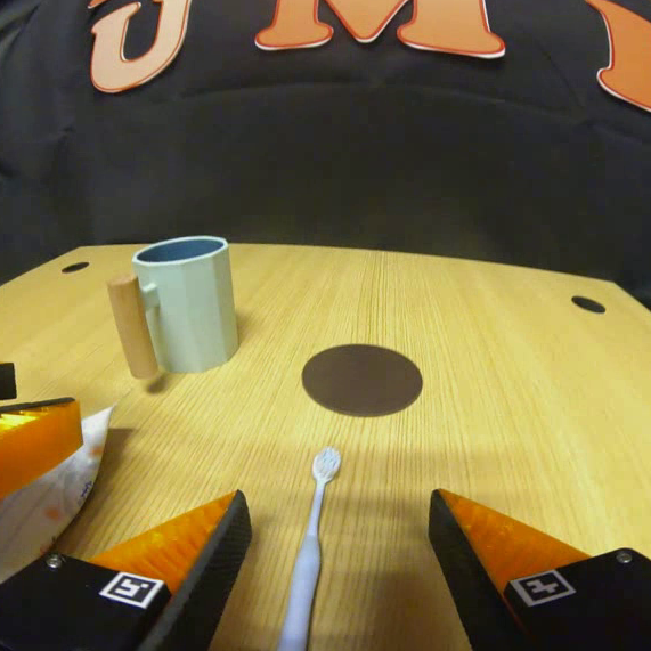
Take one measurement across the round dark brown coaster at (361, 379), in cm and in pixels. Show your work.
Real size ≈ 8.6 cm
Edge pixels: (302, 380), (422, 380)
Size in pixels = 422 − 302 = 120 px
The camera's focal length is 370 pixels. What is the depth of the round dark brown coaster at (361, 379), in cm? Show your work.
Depth = focal length × real size ÷ size in pixels = 370 × 8.6 ÷ 120 = 26.5 cm
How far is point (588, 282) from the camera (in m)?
0.473
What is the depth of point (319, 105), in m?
0.431
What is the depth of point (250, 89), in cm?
43.0
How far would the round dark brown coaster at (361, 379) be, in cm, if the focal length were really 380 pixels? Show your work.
Depth = focal length × real size ÷ size in pixels = 380 × 8.6 ÷ 120 = 27.2 cm
